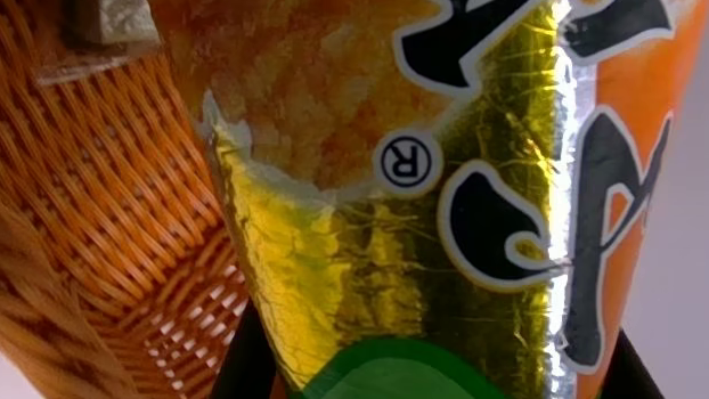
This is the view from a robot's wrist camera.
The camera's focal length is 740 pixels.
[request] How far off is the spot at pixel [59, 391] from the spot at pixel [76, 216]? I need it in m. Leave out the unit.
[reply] 0.091
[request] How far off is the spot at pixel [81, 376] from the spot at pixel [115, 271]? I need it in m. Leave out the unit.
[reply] 0.094
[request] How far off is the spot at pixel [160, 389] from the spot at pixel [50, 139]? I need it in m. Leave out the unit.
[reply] 0.079
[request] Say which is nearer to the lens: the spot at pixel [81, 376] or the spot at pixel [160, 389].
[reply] spot at pixel [81, 376]
